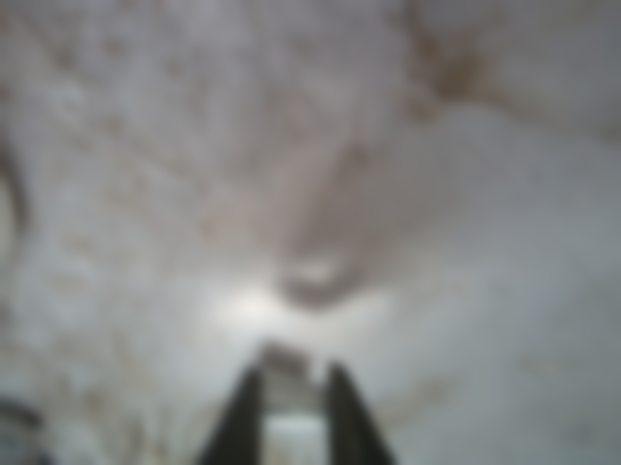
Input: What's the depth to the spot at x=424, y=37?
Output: I'd estimate 78 mm.
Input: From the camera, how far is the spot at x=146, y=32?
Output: I'd estimate 80 mm.
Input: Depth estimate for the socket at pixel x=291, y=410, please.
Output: It's roughly 85 mm from the lens.
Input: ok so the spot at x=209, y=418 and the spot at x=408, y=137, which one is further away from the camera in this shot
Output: The spot at x=209, y=418, by depth.
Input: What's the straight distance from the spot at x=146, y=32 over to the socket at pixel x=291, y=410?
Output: Just about 123 mm.
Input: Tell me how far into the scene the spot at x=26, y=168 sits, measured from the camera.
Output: I'd estimate 99 mm.
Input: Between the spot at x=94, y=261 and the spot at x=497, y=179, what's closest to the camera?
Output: Looks like the spot at x=497, y=179.
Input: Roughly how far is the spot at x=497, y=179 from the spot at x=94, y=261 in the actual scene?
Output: Best guess: 165 mm.
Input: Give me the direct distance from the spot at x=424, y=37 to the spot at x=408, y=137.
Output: 26 mm or so.
